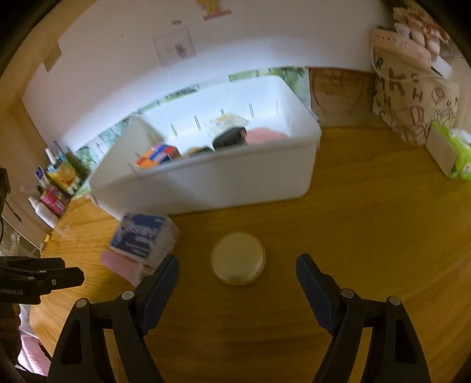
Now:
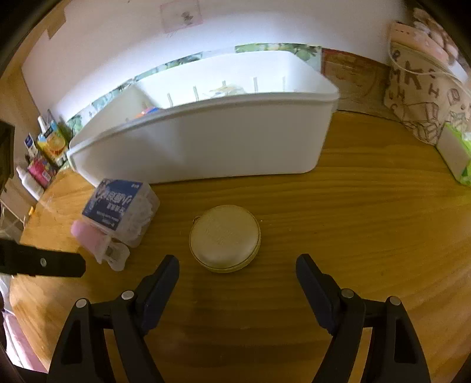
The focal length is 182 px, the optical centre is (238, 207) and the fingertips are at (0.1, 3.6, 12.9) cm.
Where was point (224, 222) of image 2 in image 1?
[236, 246]
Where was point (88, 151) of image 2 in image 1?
[109, 190]
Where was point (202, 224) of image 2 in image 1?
[218, 249]
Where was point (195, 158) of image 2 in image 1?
[207, 195]
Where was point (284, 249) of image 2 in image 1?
[285, 262]
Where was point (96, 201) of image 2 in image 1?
[123, 234]
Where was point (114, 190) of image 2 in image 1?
[139, 224]
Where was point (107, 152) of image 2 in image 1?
[129, 192]
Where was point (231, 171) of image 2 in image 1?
[237, 202]
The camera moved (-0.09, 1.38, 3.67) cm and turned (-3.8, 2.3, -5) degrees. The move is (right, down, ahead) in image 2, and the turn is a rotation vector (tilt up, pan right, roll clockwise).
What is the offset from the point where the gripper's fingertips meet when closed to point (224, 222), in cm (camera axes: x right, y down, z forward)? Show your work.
In image 1: (236, 246)
Lens distortion: small
Corrected for the turn = (236, 246) rotated by (3.8, -2.3, 5) degrees = (226, 233)
Disparity in y = 233 − 222 = 11 px
Pixels from centre = 233 − 207 = 26 px
Depth = (focal length × move down − pixels from centre × move ahead) ÷ disparity = (182 × 1.38 − 26 × 3.67) ÷ 11 = (251.16 − 95.42) ÷ 11 = 155.74 ÷ 11 = 14.2 cm
Right of the camera = (x − centre x) × depth ÷ focal length = (224 − 238) × 14.2 ÷ 182 = -1.1 cm
Down from the camera = (y − centre y) × depth ÷ focal length = (222 − 207) × 14.2 ÷ 182 = 1.2 cm
From the fingertips = (right, down, depth) − fingertips = (-1.1, 1.2, 14.2) − (0.1, 3.6, 12.9) = (-1.2, -2.4, 1.3) cm
Is that point where the fingertips would close? no
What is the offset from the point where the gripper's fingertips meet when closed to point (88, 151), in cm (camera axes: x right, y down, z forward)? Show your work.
In image 1: (109, 190)
Lens distortion: too large to triangulate
Estimated depth ≈ 13.8 cm
Right of the camera ≈ -16.1 cm
Down from the camera ≈ -6.0 cm
From the fingertips = (right, down, depth) − fingertips = (-16.1, -6.0, 13.8) − (0.1, 3.6, 12.9) = (-16.2, -9.6, 0.9) cm
Is that point where the fingertips would close? no
